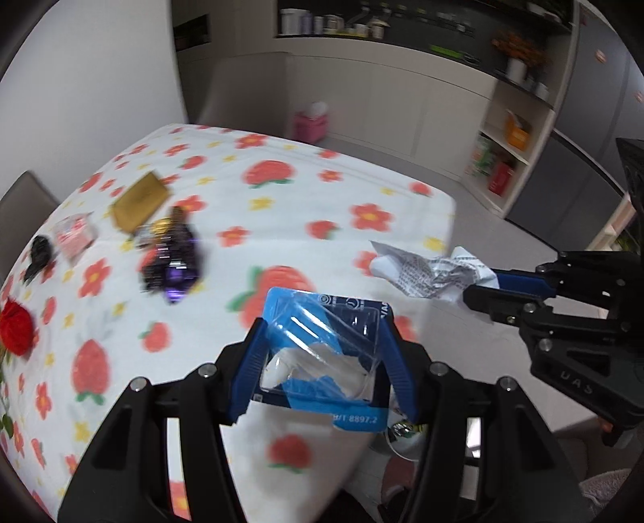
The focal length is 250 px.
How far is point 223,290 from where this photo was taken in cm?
23.7

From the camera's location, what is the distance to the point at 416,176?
1673mm

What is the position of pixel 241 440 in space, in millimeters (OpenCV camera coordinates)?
(-66, 144, 153)

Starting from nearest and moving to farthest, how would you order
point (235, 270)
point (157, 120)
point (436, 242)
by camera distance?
point (235, 270) → point (436, 242) → point (157, 120)

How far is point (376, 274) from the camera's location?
0.549 feet

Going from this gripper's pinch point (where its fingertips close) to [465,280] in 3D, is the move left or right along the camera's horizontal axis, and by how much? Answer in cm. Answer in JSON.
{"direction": "right", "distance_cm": 9.1}

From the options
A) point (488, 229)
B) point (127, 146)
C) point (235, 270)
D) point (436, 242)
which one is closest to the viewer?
point (235, 270)

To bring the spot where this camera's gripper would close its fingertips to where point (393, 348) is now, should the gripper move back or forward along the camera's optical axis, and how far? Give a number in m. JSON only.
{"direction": "back", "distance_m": 0.034}

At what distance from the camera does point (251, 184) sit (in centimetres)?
34.4

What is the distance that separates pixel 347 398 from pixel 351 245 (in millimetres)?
188

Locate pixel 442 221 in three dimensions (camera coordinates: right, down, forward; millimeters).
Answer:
(165, -55, 310)

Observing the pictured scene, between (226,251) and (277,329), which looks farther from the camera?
(226,251)

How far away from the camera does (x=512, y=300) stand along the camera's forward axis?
0.356 feet

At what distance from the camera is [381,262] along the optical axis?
0.536 feet

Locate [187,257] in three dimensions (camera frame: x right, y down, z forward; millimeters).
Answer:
(-146, -4, 239)

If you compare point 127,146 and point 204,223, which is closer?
point 204,223

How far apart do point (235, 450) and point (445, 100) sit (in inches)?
76.42

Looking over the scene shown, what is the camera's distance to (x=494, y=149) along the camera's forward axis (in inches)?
56.86

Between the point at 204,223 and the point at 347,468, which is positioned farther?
the point at 204,223

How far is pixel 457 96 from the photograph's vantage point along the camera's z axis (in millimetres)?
1220

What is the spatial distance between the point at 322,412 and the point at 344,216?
0.239 meters

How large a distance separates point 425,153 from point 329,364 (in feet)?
6.432

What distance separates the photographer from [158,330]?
0.669 feet

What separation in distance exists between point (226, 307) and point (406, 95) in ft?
6.052

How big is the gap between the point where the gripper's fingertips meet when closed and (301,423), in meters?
0.102

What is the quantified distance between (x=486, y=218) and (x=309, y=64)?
1800 millimetres

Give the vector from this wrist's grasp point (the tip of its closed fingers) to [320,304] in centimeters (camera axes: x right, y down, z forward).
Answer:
(-0.1, -1.1, 0.5)
